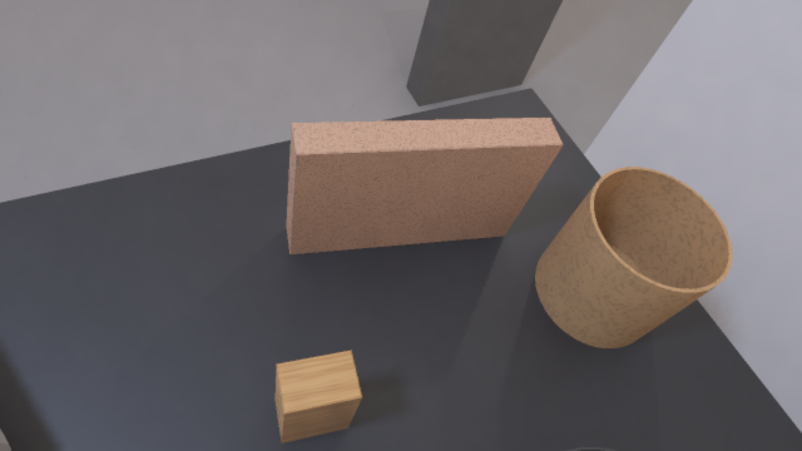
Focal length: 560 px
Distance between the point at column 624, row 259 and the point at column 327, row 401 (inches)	11.4
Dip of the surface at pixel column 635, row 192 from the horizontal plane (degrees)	89
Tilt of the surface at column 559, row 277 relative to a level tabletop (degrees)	89
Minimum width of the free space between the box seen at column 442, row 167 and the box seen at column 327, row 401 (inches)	4.1
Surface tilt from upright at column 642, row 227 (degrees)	1
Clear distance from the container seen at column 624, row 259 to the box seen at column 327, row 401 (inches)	6.7
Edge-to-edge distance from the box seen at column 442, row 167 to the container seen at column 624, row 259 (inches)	1.3
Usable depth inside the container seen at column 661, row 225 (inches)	3.5
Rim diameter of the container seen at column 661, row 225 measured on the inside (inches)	3.8
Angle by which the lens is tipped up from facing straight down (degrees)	36
